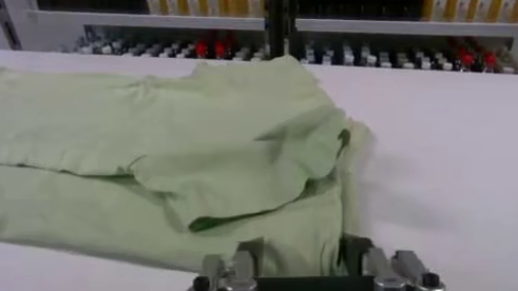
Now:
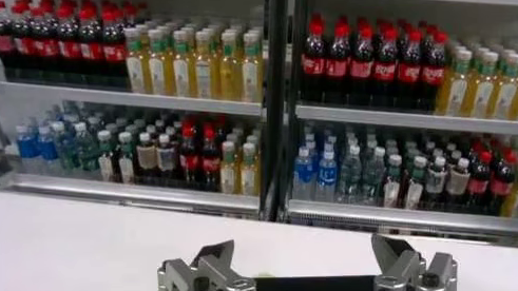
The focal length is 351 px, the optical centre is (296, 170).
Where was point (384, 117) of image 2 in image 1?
[375, 25]
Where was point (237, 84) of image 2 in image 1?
[243, 2]
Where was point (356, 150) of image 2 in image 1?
[350, 58]
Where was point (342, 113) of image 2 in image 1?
[337, 23]
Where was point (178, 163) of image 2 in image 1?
hidden
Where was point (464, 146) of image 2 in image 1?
[450, 54]
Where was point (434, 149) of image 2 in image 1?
[422, 57]
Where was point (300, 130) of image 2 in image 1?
[301, 47]
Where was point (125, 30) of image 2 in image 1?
out of view
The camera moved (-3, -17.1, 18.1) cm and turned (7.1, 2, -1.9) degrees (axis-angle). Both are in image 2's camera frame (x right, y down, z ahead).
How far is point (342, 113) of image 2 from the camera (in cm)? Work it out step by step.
In image 1: (337, 23)
Lens distortion: small
Corrected for the turn = (337, 23) rotated by (-7.1, -2, 1.9) degrees = (327, 73)
Parallax in y = 73 - 113 = -40 px
Pixels from centre = 73 - 170 = -97 px
Depth = (focal length × move down - pixels from centre × move ahead) / parallax = (351 × (-17.1) - (-97) × 18.1) / (-40) = (-6002.1 - (-1755.7)) / (-40) = -4246.4 / (-40) = 106.2 cm
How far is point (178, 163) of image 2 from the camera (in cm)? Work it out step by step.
In image 1: hidden, so can't triangulate
Depth by eye ≈ 121.2 cm
